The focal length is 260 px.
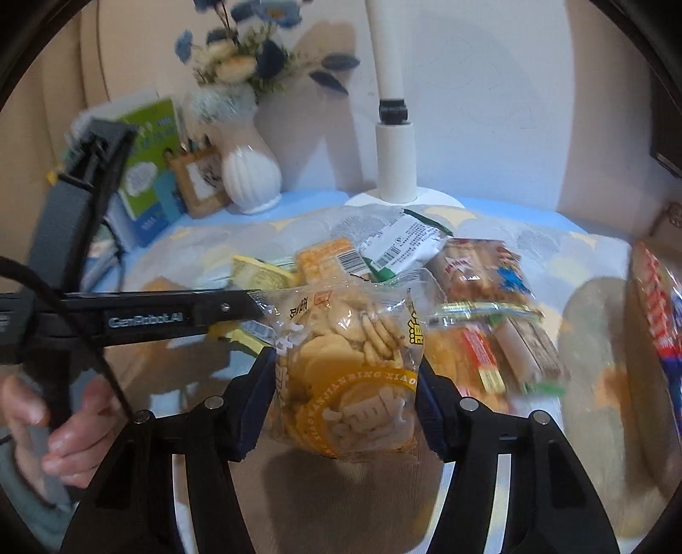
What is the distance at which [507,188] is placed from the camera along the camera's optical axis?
308mm

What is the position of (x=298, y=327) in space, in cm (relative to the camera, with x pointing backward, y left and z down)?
(-11.1, 1.7, 1.8)

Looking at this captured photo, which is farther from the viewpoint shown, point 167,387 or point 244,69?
point 244,69

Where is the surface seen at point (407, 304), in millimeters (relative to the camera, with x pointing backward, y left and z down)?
(-106, -28, 9)

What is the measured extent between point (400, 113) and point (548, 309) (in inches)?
9.85

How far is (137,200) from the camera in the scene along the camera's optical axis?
0.353 meters

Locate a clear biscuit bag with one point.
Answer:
[353, 362]

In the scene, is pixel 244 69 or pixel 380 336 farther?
pixel 244 69

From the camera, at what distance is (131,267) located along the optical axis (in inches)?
12.41

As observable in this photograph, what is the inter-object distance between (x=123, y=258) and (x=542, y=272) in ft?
2.090

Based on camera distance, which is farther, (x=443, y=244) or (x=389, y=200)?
(x=389, y=200)

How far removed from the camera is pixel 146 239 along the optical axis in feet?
1.281

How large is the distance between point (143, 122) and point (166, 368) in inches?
17.15

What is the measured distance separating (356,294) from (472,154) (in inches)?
12.50

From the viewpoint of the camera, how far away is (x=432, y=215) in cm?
25.3

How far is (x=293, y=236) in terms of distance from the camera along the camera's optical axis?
0.280m

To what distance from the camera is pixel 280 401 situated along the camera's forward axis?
0.315 feet

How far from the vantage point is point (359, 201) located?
1.079 ft
